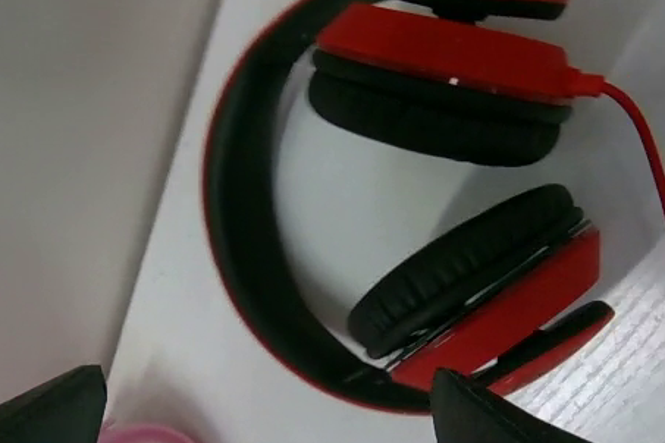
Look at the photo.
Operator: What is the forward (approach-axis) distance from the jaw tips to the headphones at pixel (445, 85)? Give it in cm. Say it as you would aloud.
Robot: eight centimetres
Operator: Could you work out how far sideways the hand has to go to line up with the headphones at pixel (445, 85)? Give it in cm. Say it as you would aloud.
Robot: five centimetres to the right
